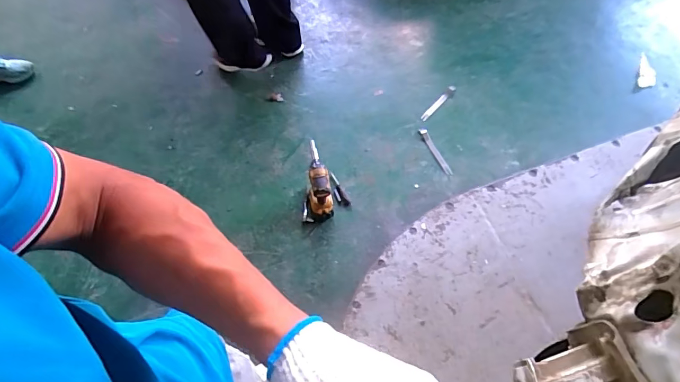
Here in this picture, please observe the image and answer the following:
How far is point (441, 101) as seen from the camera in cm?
174.1

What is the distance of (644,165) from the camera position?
0.75 m

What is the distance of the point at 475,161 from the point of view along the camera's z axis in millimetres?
1638

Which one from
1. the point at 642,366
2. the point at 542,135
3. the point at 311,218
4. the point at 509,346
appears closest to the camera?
the point at 642,366

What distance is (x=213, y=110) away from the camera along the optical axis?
5.614ft

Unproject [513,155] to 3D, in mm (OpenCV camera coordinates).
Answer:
(681, -138, 1628)

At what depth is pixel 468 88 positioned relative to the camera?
1779 millimetres

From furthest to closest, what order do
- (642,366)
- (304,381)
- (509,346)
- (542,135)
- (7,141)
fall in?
1. (542,135)
2. (509,346)
3. (642,366)
4. (7,141)
5. (304,381)

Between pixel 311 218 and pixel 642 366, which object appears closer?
pixel 642 366

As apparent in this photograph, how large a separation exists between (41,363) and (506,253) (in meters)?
1.22

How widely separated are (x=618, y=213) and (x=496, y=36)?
1.36 metres

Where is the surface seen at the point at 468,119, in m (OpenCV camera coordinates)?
(0.539, -0.298, 1.737)

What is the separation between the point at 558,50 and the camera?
1890 mm

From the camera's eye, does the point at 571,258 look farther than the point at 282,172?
No

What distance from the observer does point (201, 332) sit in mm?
532

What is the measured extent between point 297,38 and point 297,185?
0.69 metres

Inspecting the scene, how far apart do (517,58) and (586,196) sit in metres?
0.79

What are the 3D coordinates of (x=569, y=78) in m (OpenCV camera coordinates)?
(1.015, -0.500, 1.838)

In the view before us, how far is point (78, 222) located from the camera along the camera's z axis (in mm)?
312

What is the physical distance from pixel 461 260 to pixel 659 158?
2.068ft

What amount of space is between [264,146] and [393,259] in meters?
0.72

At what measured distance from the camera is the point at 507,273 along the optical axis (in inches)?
48.40
